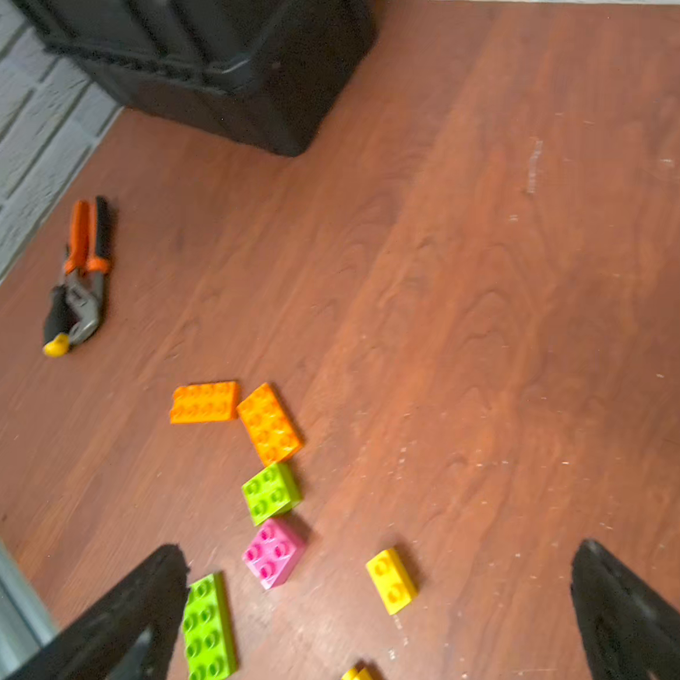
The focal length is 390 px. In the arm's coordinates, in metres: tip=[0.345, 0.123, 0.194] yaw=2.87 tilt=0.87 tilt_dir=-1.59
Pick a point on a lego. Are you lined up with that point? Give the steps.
Lego: pixel (274, 552)
Where the gripper would land if lowered vertically: (462, 528)
Error right in the image ≈ -0.136 m
Error up in the image ≈ -0.016 m
Image right, in the arm's axes = (cos(yaw), sin(yaw)) = (cos(2.87), sin(2.87)) = (-0.963, 0.268)
Image up, in the arm's axes = (-sin(yaw), cos(yaw)) = (-0.268, -0.963)
Move = error right * image right + error up * image up = -0.136 * (-0.963, 0.268) + (-0.016) * (-0.268, -0.963) = (0.135, -0.021) m
Goal = tip + move = (0.345, 0.123) + (0.135, -0.021) = (0.480, 0.102) m
Length of the move = sqrt(0.135^2 + (-0.021)^2) = 0.137 m
Lined up (within 0.02 m)? 0.137 >= 0.02, so no
